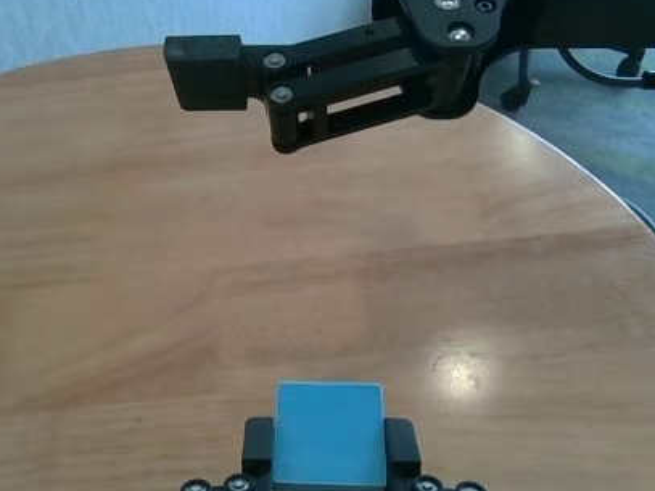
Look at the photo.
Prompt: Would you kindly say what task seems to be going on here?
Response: A gripper is holding a blue block

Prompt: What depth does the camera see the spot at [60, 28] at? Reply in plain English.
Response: The camera's distance to the spot at [60, 28] comes out to 61.7 cm.

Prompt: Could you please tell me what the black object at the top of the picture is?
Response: Part of a robot arm

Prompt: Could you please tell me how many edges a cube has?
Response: A cube has twelve edges.

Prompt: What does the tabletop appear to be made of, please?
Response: Wood

